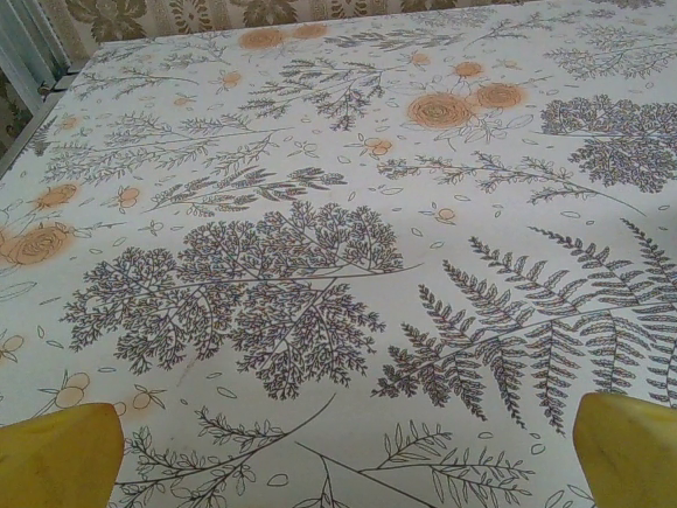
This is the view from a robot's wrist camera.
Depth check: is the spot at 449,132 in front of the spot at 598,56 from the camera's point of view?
yes
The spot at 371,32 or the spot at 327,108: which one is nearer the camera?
the spot at 327,108
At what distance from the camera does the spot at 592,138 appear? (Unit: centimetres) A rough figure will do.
about 26 centimeters
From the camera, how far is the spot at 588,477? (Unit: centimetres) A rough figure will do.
about 9 centimeters
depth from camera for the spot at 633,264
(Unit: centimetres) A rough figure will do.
about 20 centimeters
